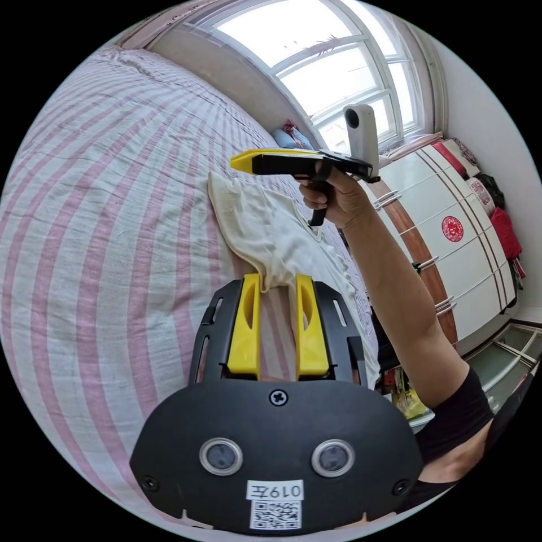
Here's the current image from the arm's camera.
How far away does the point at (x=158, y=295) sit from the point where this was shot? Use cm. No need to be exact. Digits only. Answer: 9
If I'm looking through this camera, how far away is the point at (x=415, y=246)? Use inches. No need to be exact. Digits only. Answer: 50
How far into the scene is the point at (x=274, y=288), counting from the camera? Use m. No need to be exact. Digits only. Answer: 0.21
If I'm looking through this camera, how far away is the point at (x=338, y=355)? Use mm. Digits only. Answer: 65
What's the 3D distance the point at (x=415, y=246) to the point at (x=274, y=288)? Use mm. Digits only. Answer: 1872
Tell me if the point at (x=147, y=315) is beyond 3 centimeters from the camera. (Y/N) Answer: Y.
